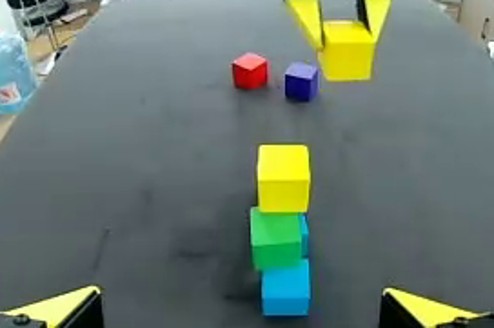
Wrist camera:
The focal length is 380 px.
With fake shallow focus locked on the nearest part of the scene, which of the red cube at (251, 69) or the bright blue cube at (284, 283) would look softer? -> the red cube
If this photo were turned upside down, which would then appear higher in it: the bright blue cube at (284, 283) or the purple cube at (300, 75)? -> the bright blue cube
